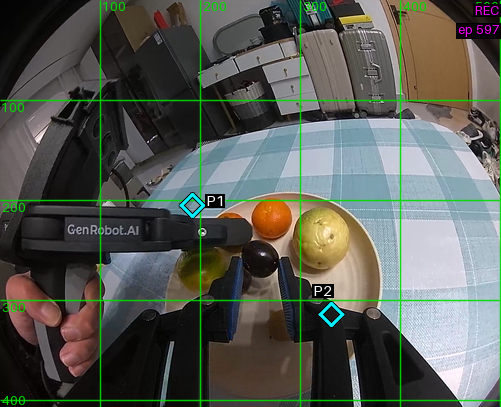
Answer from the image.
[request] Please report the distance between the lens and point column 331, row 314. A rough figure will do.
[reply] I'd say 0.06 metres.
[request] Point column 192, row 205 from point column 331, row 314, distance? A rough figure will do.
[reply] Best guess: 0.31 metres.
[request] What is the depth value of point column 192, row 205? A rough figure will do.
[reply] That's 0.33 metres.
